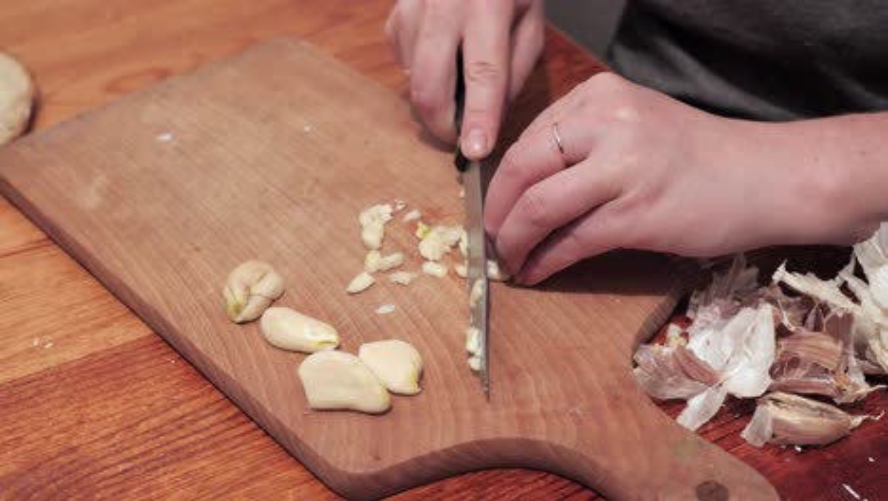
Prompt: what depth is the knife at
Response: 623 millimeters.

